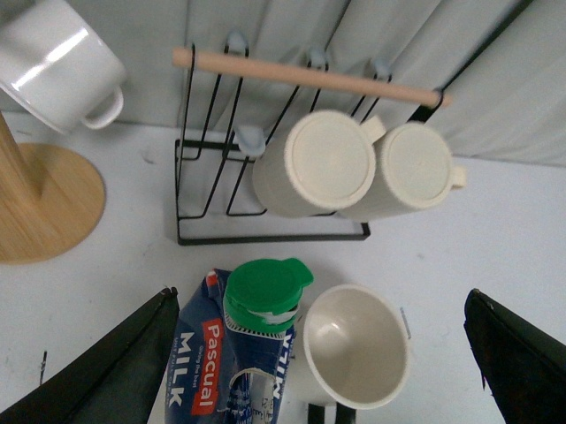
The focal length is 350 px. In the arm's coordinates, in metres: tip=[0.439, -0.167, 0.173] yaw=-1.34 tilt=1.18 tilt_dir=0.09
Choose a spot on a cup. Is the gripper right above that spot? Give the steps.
Cup: pixel (59, 71)
Spot straight below the gripper: (266, 336)
Offset right in the picture: about -0.134 m
Offset up in the picture: about 0.166 m
Picture right, in the arm's axes = (cos(yaw), sin(yaw)) = (cos(-1.34), sin(-1.34)) = (0.229, -0.973)
Picture up, in the arm's axes = (-sin(yaw), cos(yaw)) = (0.973, 0.229)
Move = offset right * picture right + offset up * picture up = -0.134 * (0.229, -0.973) + 0.166 * (0.973, 0.229) = (0.131, 0.168) m
Target = tip + move = (0.439, -0.167) + (0.131, 0.168) = (0.570, 0.001) m
Length of the move = sqrt(0.131^2 + 0.168^2) = 0.213 m
Lined up (within 0.02 m)? 0.213 >= 0.02, so no
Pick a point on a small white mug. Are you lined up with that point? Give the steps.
Small white mug: pixel (416, 177)
Spot straight below the gripper: (266, 336)
Offset right in the picture: about 0.132 m
Offset up in the picture: about 0.153 m
Picture right, in the arm's axes = (cos(yaw), sin(yaw)) = (cos(-1.34), sin(-1.34)) = (0.229, -0.973)
Picture up, in the arm's axes = (-sin(yaw), cos(yaw)) = (0.973, 0.229)
Move = offset right * picture right + offset up * picture up = 0.132 * (0.229, -0.973) + 0.153 * (0.973, 0.229) = (0.179, -0.093) m
Target = tip + move = (0.439, -0.167) + (0.179, -0.093) = (0.618, -0.260) m
Length of the move = sqrt(0.179^2 + (-0.093)^2) = 0.202 m
Lined up (within 0.02 m)? 0.202 >= 0.02, so no
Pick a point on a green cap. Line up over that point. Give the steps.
Green cap: pixel (263, 291)
Spot straight below the gripper: (266, 336)
Offset right in the picture: about -0.003 m
Offset up in the picture: about 0.016 m
Picture right, in the arm's axes = (cos(yaw), sin(yaw)) = (cos(-1.34), sin(-1.34)) = (0.229, -0.973)
Picture up, in the arm's axes = (-sin(yaw), cos(yaw)) = (0.973, 0.229)
Move = offset right * picture right + offset up * picture up = -0.003 * (0.229, -0.973) + 0.016 * (0.973, 0.229) = (0.015, 0.007) m
Target = tip + move = (0.439, -0.167) + (0.015, 0.007) = (0.454, -0.160) m
Length of the move = sqrt(0.015^2 + 0.007^2) = 0.017 m
Already lined up (within 0.02 m)? 0.017 < 0.02, so yes
